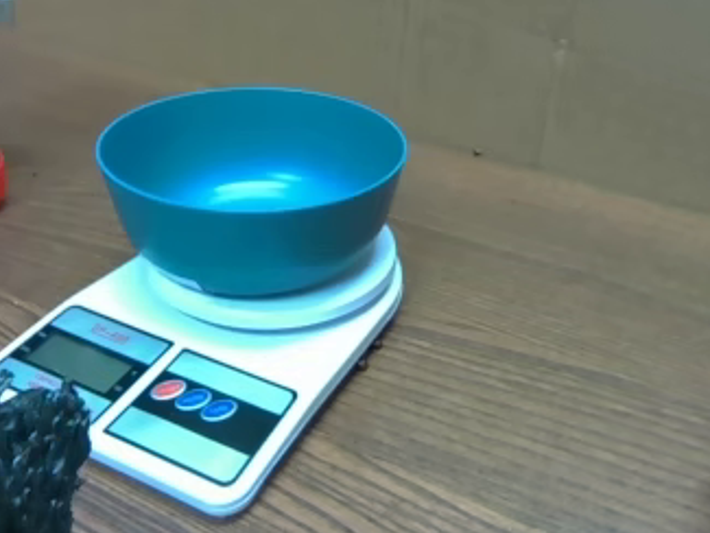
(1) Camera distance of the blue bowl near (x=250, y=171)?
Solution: approximately 18.1 in
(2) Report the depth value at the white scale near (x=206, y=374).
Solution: approximately 13.4 in
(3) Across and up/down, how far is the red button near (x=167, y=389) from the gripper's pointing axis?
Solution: left 5.0 in, then down 6.3 in
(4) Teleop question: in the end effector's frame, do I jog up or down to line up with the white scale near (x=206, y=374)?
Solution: down
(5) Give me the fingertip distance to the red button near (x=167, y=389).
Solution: approximately 10.8 in
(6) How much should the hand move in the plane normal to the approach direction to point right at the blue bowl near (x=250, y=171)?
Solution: left 4.8 in, then down 4.8 in
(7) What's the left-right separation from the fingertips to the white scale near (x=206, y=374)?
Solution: left 4.4 in
